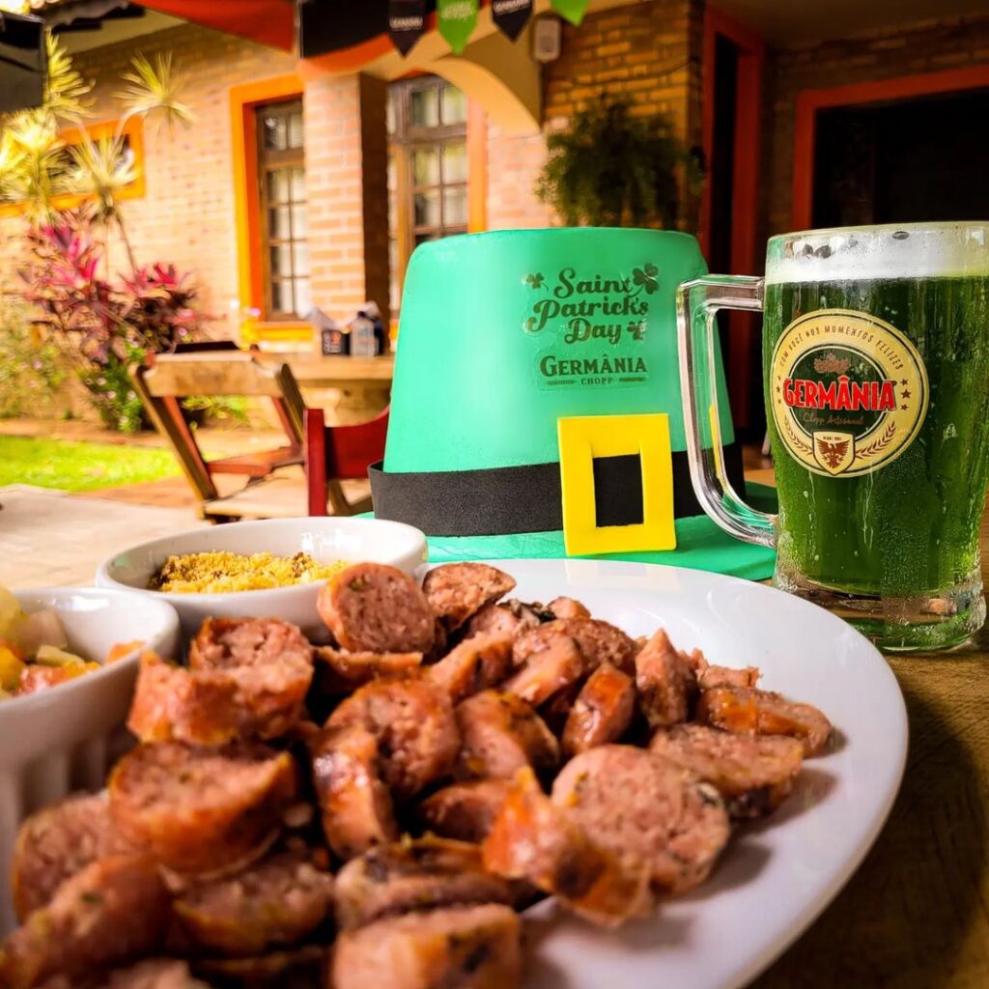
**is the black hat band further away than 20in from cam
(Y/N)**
Y

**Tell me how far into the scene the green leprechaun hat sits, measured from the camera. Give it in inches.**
25.4in

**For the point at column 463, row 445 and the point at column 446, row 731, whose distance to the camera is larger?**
the point at column 463, row 445

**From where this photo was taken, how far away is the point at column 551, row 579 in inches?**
23.6in

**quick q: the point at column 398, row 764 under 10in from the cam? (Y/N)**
N

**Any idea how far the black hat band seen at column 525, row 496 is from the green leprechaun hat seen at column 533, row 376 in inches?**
2.1in

